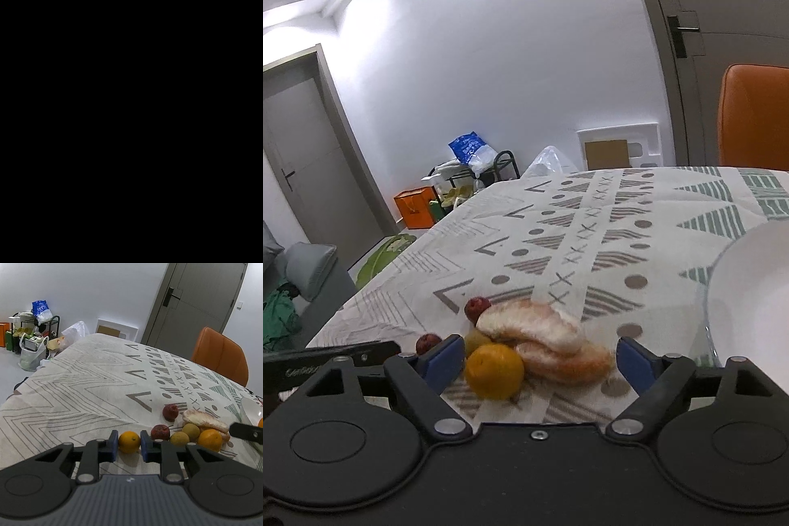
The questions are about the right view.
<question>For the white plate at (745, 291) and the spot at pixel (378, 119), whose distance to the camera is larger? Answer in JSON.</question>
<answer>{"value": "spot at pixel (378, 119)"}</answer>
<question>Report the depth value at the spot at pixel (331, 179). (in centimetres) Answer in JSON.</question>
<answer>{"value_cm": 216.1}</answer>
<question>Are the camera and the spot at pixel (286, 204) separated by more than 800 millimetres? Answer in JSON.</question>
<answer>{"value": true}</answer>
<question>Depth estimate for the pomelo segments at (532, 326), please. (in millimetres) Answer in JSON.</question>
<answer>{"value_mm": 202}</answer>
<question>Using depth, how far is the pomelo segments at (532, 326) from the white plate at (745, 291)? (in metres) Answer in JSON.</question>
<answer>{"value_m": 0.151}</answer>
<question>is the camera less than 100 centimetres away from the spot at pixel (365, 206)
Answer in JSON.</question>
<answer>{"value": false}</answer>
